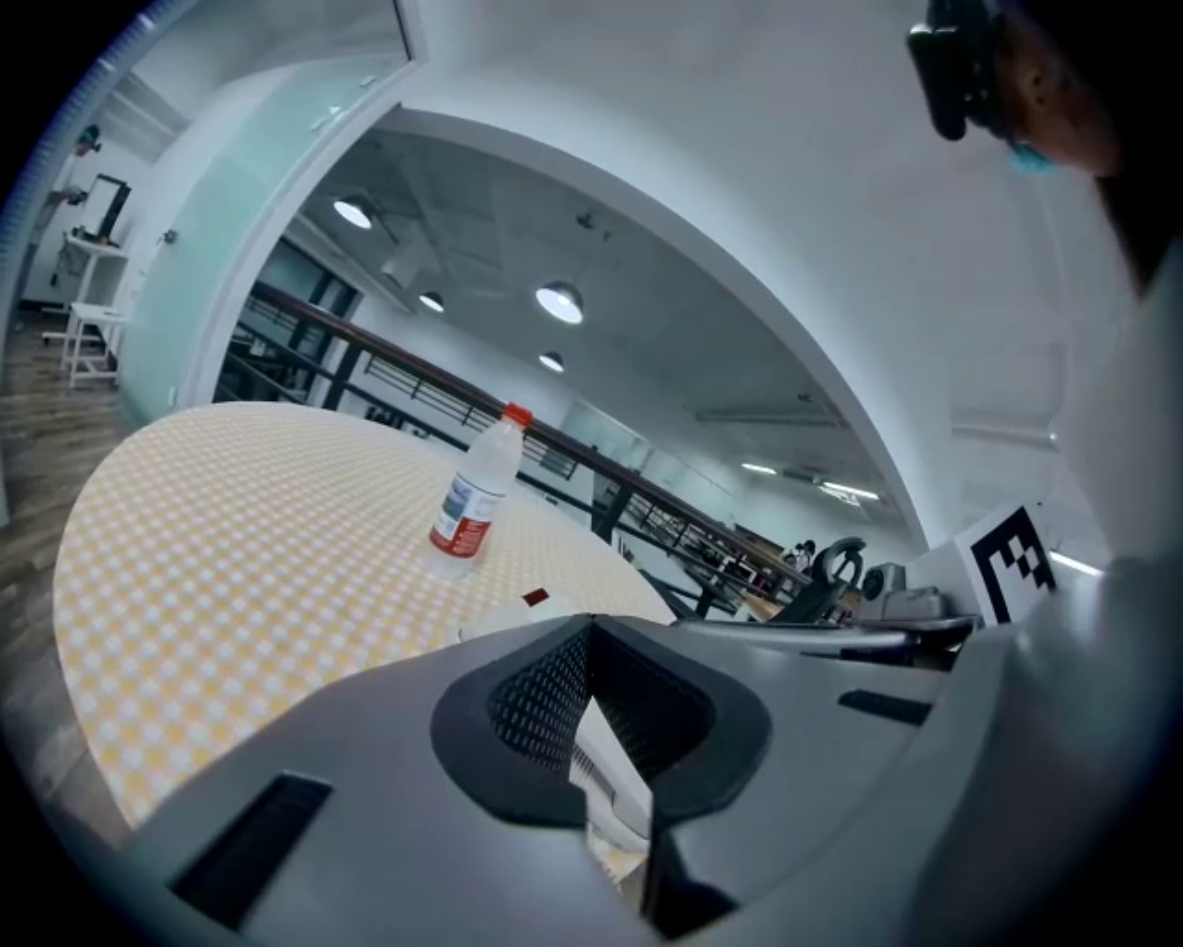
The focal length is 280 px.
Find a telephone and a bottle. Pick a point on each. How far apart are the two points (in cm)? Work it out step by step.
Telephone: at (492, 624), depth ≈ 17.8 cm
Bottle: at (474, 496), depth ≈ 29.2 cm
Offset across the image ≈ 10.0 cm
Depth offset = 29.2 − 17.8 = 11.4 cm
Straight-line distance = √(offset across the image² + depth offset²) = √(10.0² + 11.4²) = 15.2 cm
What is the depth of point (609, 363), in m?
5.209
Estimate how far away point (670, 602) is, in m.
0.738
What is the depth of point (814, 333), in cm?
119.6
